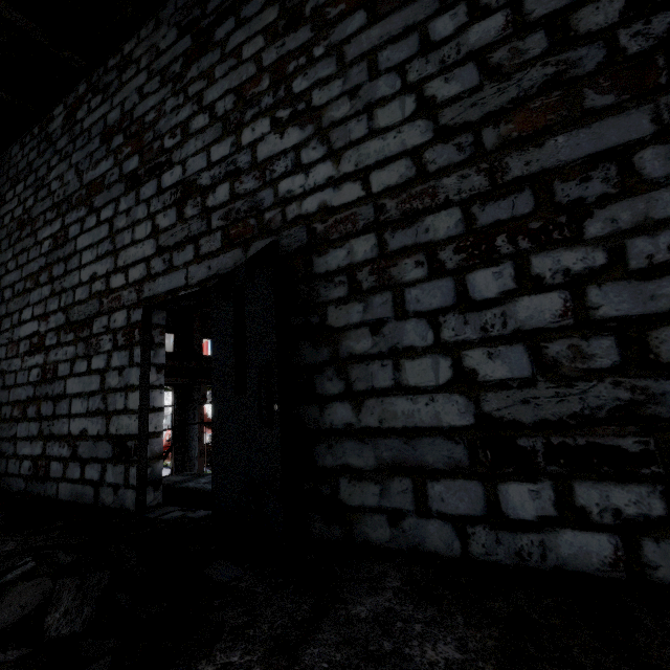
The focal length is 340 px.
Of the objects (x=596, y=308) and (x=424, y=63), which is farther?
(x=424, y=63)

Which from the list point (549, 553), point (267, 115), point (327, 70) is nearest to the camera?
point (549, 553)

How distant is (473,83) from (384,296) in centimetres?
159

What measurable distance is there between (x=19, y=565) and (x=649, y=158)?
4.08m

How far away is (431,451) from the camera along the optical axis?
2.14m

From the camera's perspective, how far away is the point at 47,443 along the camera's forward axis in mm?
4438

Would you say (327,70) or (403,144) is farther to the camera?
(327,70)

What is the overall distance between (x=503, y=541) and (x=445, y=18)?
3.57m

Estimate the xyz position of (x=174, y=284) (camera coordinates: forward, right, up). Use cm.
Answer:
(360, -173, 55)

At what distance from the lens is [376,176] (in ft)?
8.50

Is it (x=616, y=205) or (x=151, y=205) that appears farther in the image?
(x=151, y=205)

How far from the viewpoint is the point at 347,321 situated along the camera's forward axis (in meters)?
2.55

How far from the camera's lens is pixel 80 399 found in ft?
13.8

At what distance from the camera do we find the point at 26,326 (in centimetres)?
520

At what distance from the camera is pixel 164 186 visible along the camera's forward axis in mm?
3916

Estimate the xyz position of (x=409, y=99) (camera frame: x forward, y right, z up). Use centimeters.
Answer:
(254, 57, 178)

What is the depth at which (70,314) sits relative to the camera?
4586 millimetres

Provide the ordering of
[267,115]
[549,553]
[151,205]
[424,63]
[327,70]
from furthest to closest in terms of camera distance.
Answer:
[151,205]
[267,115]
[327,70]
[424,63]
[549,553]

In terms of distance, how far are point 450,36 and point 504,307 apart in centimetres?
206

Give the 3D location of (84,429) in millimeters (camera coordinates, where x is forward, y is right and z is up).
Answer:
(4066, -3043, -1150)

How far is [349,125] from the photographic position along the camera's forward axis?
109 inches

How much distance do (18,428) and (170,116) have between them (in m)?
4.86

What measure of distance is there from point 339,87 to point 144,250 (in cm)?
276
